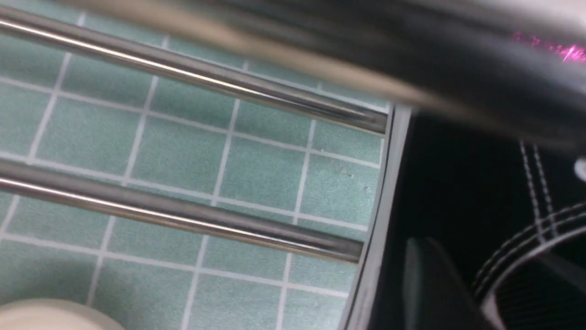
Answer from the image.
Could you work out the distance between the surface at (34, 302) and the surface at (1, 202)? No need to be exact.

Approximately 5 cm

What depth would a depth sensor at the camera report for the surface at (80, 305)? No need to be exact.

Approximately 18 cm

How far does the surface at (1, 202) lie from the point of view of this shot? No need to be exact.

Approximately 19 cm

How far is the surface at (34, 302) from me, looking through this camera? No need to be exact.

Approximately 18 cm

